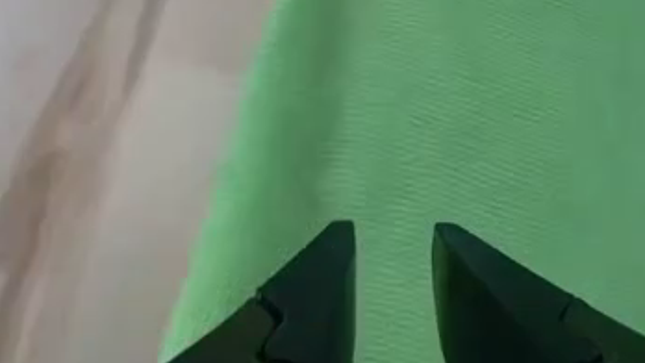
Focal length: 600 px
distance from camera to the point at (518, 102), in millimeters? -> That's 181 millimeters.
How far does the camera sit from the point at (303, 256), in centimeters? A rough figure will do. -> Depth: 9 centimeters.
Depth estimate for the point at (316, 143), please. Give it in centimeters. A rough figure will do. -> About 17 centimeters.
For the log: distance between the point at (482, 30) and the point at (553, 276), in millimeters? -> roughly 78 millimeters
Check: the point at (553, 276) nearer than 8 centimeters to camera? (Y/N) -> N
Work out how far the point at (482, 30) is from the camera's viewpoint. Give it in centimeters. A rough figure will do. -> 19 centimeters.
